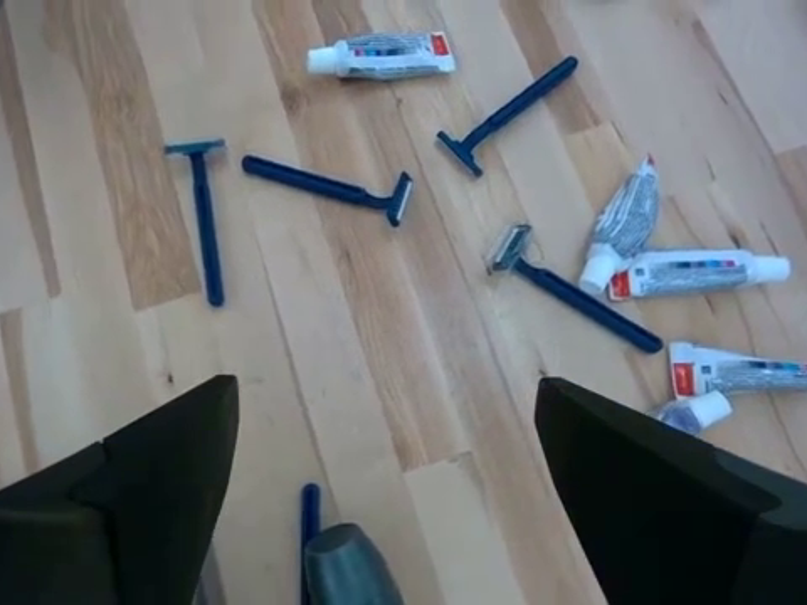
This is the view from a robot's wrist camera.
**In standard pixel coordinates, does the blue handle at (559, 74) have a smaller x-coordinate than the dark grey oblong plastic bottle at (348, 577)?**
no

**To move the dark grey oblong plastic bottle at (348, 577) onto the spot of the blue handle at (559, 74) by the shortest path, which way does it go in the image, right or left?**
right

